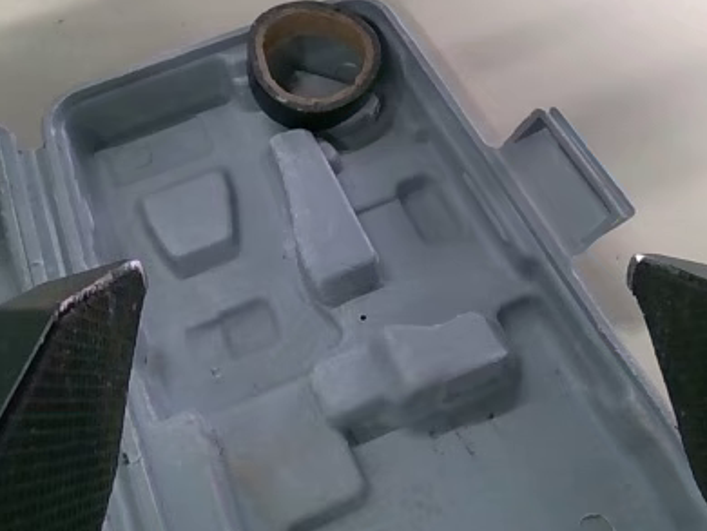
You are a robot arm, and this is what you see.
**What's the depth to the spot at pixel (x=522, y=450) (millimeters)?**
179 mm, roughly.

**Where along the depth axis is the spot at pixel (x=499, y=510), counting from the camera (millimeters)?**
The spot at pixel (x=499, y=510) sits about 173 mm away.

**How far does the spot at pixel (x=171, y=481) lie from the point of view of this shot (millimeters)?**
Approximately 171 mm.

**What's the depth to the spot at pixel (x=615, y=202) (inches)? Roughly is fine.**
Estimated at 7 in.

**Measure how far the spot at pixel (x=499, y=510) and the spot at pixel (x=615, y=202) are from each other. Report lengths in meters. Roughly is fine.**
Somewhere around 0.08 m.

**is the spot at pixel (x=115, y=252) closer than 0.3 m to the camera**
yes

